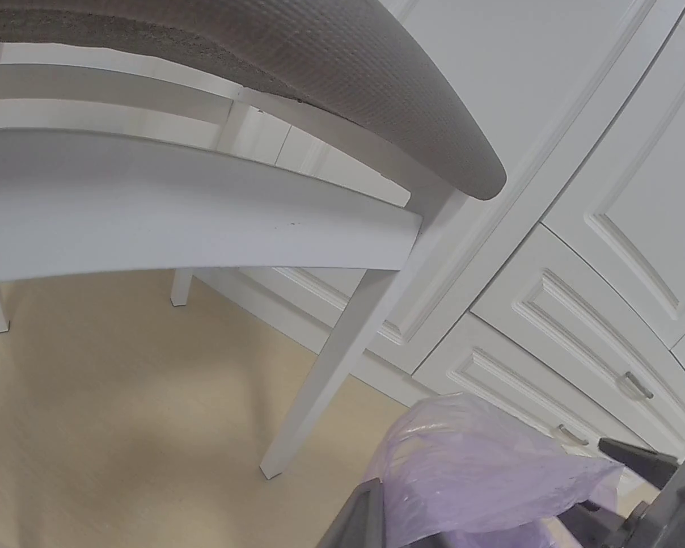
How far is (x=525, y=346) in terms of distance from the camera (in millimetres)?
443

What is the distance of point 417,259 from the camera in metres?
0.203

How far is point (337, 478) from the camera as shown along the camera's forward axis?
1.238 ft

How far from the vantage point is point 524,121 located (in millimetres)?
353

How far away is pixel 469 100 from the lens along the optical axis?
0.372m

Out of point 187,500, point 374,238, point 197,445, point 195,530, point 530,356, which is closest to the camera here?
point 374,238

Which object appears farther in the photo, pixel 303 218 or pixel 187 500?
pixel 187 500

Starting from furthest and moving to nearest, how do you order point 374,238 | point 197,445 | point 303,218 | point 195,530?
point 197,445 → point 195,530 → point 374,238 → point 303,218

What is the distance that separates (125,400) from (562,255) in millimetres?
683

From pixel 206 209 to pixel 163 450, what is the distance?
0.382 metres

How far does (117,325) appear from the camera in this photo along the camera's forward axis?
1.450 feet

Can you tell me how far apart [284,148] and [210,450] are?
46.6 centimetres

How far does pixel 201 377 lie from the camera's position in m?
0.437

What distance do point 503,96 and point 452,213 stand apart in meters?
0.309

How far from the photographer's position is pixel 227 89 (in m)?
0.378

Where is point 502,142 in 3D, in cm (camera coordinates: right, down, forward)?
(21.9, -19.6, 37.3)

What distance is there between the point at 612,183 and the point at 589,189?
4.1cm

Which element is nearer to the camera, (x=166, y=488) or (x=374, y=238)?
(x=374, y=238)

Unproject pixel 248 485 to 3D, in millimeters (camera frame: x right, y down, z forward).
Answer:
(-135, 272, 321)

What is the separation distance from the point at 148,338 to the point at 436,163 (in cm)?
52.2

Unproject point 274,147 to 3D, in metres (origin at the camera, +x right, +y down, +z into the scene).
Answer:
(-0.113, -0.211, 0.481)

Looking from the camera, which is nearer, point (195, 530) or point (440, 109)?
point (440, 109)

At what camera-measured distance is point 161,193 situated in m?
0.078
